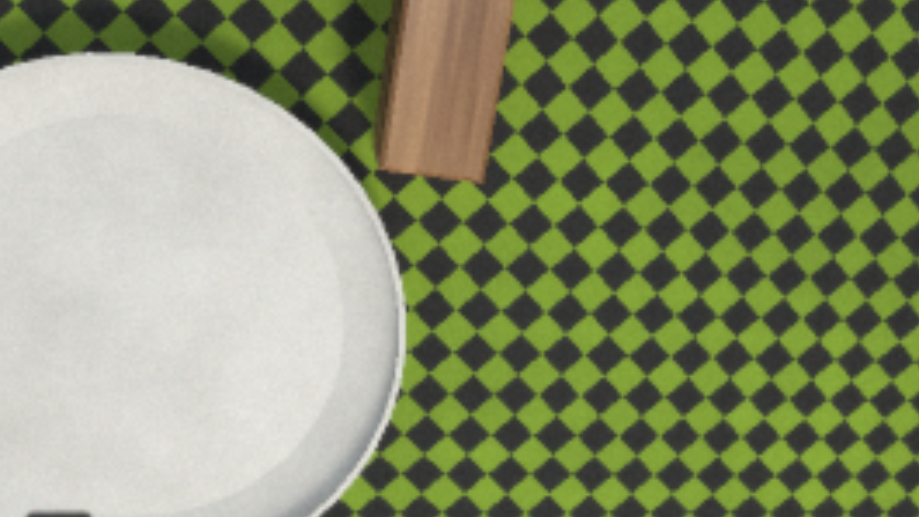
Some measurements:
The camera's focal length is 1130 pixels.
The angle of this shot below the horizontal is 72°.
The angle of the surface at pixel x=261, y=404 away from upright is 90°.
